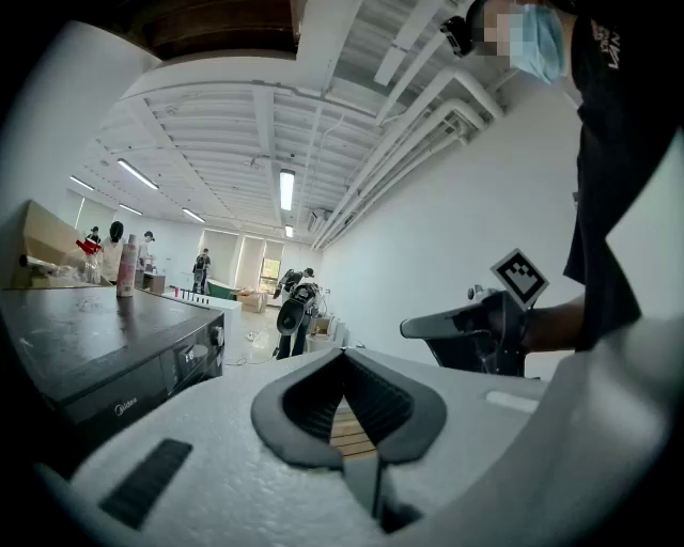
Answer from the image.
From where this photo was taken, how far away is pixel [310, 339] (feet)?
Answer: 8.0 ft
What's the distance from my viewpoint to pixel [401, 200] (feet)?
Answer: 5.9 ft
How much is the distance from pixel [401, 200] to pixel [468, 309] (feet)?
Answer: 6.5 ft
